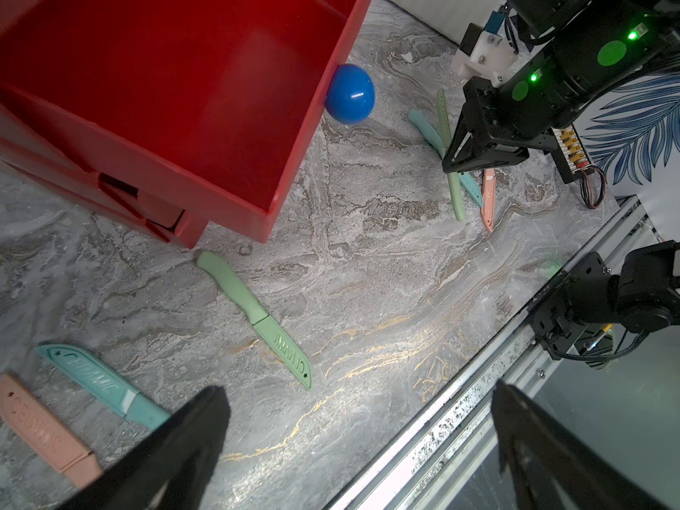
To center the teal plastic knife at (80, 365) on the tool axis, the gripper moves 9.3 inches to the left and 4.2 inches down.
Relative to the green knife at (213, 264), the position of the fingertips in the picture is lower.
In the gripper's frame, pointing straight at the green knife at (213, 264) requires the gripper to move down.
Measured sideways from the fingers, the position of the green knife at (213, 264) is 5.8 inches to the left.
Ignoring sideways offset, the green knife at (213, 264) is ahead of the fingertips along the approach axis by 7.2 inches.
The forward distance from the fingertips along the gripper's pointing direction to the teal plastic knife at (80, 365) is 4.2 inches.
